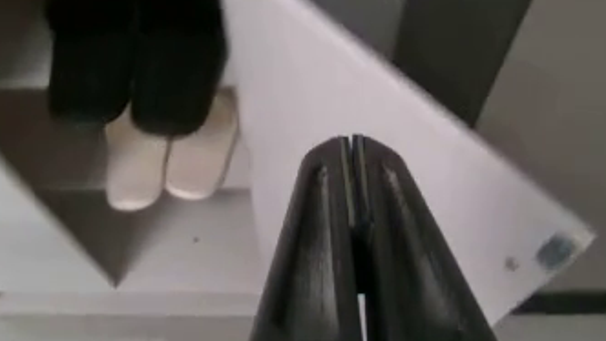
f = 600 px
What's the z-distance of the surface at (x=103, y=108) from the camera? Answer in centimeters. Around 60.5cm.
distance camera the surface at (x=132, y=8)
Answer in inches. Estimated at 25.7in.
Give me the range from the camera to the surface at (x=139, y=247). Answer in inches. 40.8in, roughly.
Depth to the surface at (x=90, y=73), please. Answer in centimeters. Estimated at 61.9cm.
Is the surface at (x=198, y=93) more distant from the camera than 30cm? yes
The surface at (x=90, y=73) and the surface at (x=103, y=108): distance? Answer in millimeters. ~43mm
